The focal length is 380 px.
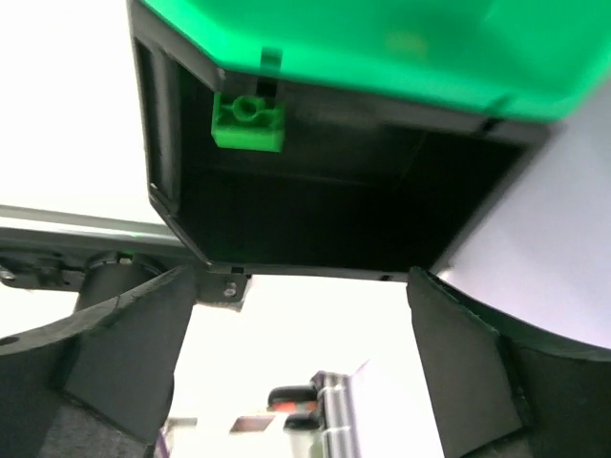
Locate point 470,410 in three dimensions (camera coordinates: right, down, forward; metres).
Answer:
(0.037, 0.044, 0.088)

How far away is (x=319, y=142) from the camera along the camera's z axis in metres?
0.243

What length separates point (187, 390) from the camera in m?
0.570

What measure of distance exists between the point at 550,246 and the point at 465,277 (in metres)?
0.091

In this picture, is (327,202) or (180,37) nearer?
(180,37)

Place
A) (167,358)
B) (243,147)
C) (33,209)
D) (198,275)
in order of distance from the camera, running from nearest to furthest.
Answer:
(167,358) < (243,147) < (33,209) < (198,275)

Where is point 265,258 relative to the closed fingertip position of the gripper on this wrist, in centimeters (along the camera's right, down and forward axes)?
(-2.1, -0.1, 6.4)

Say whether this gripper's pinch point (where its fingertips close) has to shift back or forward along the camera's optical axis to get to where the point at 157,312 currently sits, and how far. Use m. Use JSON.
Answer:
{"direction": "back", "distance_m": 0.034}

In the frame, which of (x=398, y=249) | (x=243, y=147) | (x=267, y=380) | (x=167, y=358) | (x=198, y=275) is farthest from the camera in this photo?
(x=267, y=380)

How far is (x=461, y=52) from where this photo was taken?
6.11 inches

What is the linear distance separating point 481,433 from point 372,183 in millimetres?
207

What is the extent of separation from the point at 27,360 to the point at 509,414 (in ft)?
0.288

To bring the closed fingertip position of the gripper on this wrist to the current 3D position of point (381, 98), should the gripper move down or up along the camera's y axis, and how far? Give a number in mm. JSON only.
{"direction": "up", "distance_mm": 65}

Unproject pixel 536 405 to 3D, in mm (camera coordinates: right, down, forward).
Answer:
(37, 30, 62)

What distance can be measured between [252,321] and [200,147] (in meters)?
0.243

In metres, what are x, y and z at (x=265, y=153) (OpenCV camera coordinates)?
(-0.031, -0.048, 0.245)

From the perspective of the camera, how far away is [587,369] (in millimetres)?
50

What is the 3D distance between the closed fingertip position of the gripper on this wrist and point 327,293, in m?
0.235

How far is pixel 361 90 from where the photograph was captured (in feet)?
0.440

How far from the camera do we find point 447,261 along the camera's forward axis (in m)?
0.224

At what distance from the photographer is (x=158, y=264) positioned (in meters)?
0.312

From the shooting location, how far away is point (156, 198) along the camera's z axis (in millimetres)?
219

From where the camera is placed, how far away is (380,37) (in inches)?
5.70

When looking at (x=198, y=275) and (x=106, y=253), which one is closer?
(x=106, y=253)

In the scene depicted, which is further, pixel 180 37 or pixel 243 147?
pixel 243 147

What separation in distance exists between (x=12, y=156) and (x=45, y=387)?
22.7 centimetres

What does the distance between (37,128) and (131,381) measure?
193 millimetres
